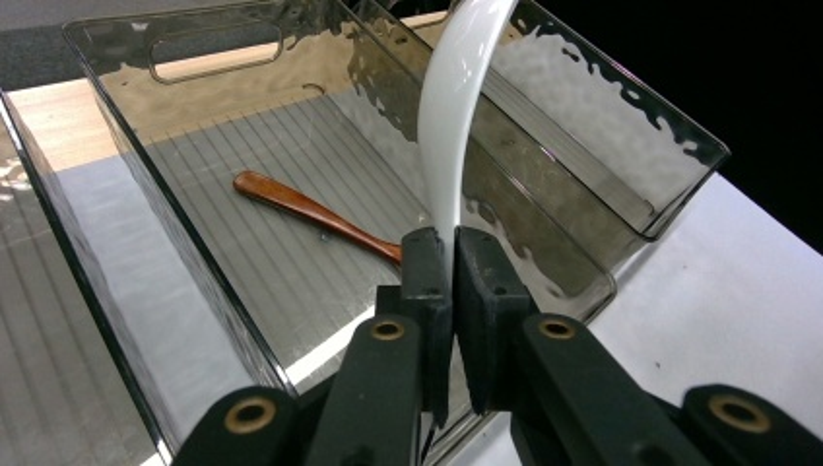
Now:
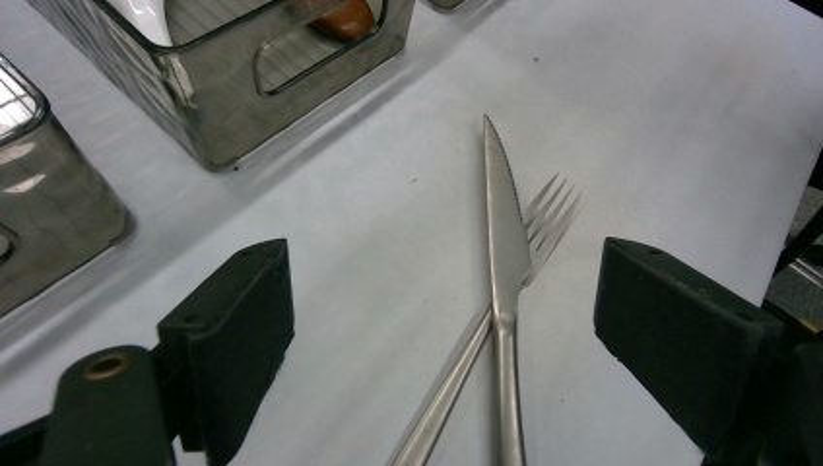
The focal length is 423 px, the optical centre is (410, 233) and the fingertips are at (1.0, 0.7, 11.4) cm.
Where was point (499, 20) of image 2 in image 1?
[621, 311]
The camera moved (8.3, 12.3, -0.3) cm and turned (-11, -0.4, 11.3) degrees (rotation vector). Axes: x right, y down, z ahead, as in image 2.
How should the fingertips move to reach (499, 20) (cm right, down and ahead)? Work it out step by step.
Match in image 1: (621, 311)
Lens distortion: small
Without the rotation = (621, 311) rotated by (11, 0.4, -11.3) degrees = (626, 187)
Shift in y = 187 - 20 = 167 px
Pixels from centre = 187 - 233 = -46 px
Depth = (focal length * move down - pixels from centre * move ahead) / shift = (423 * 12.3 - (-46) * (-0.3)) / 167 = (5202.9 - 13.8) / 167 = 5189.1 / 167 = 31.1 cm
Right of the camera ~ 6.6 cm
Down from the camera ~ -15.8 cm
From the fingertips = (right, down, depth) - fingertips = (6.6, -15.8, 31.1) - (1.0, 0.7, 11.4) = (5.6, -16.5, 19.7) cm
Would the fingertips close on that exact spot? no
